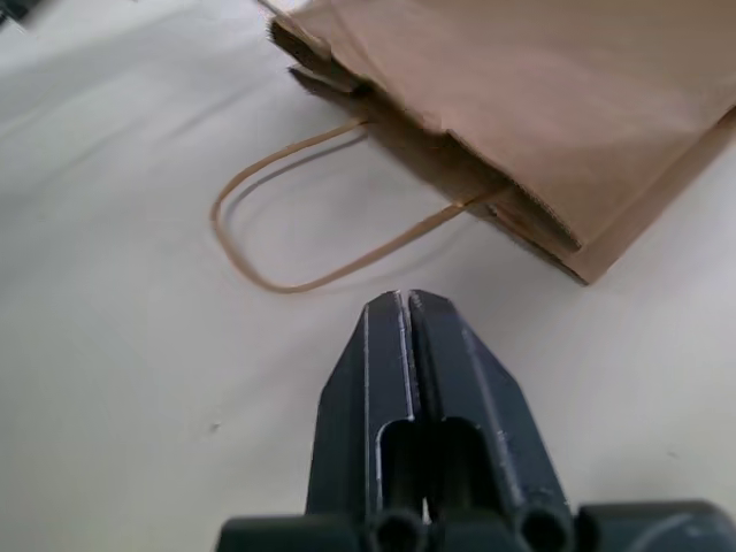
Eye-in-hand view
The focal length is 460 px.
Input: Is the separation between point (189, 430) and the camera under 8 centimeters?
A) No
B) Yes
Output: A
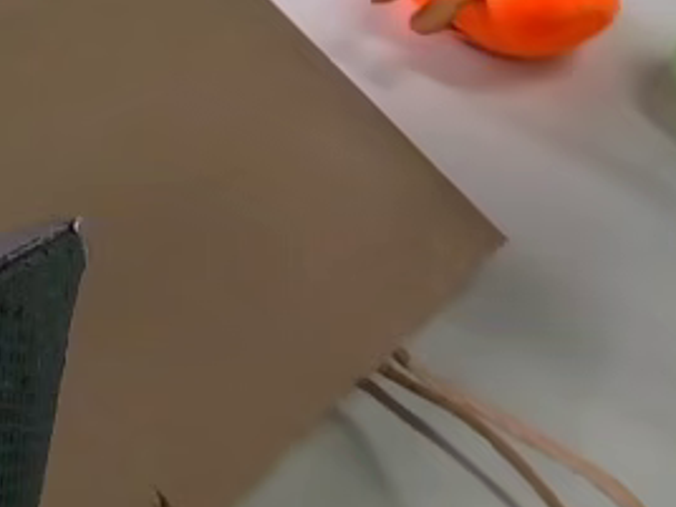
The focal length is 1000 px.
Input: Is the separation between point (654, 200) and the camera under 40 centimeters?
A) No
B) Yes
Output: B
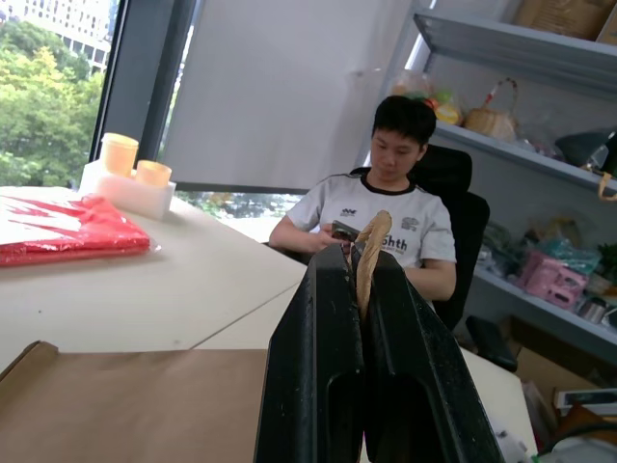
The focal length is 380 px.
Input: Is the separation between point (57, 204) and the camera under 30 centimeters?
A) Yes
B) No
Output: B
